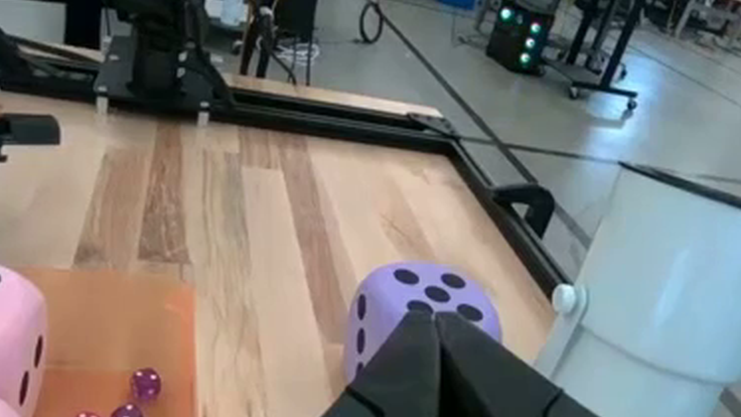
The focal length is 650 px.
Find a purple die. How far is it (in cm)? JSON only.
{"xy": [404, 286], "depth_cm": 40.3}
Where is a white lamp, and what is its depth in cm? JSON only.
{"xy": [670, 302], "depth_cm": 33.9}
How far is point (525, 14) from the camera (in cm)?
470.2
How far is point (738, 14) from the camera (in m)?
5.48
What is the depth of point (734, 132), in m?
4.90
